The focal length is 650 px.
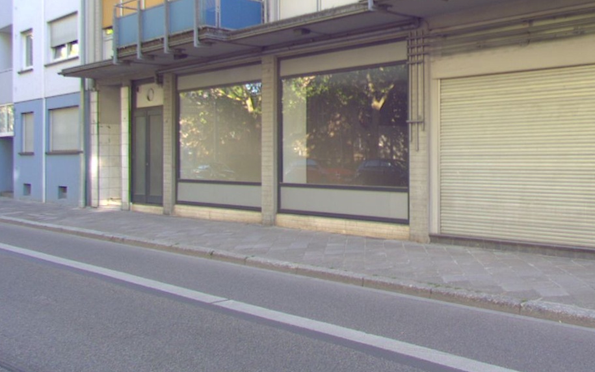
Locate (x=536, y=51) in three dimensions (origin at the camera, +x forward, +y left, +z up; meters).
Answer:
(8.70, -3.36, 1.84)

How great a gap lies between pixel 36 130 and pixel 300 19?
48.8ft

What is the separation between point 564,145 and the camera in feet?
27.8

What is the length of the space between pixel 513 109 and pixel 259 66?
625 centimetres

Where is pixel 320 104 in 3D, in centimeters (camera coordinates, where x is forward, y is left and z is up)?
(1934, -72, 236)

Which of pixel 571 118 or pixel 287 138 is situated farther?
pixel 287 138

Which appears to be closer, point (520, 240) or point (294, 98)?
point (520, 240)

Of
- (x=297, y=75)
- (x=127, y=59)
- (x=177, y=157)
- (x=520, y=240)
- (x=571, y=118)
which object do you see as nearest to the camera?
(x=571, y=118)

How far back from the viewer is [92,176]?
1975 cm

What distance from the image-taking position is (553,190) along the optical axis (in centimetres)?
862

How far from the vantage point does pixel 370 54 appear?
1128 centimetres

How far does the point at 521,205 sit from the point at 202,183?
8.56 metres

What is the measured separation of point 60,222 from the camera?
16.9 metres

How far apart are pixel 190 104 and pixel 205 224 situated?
3.37 metres

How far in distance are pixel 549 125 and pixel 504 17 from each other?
171 centimetres

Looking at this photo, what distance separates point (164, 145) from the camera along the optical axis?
1658 centimetres

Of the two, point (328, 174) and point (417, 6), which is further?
point (328, 174)

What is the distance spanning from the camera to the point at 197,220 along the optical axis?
15.5 m

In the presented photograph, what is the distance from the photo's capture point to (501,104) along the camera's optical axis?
920cm

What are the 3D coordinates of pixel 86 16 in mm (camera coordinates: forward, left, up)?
(19760, 6028, 4805)

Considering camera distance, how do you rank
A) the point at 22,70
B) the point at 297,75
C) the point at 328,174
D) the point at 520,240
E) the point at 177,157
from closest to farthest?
the point at 520,240 < the point at 297,75 < the point at 177,157 < the point at 328,174 < the point at 22,70

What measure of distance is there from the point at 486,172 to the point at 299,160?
5057 millimetres

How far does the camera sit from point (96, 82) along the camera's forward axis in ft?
64.1
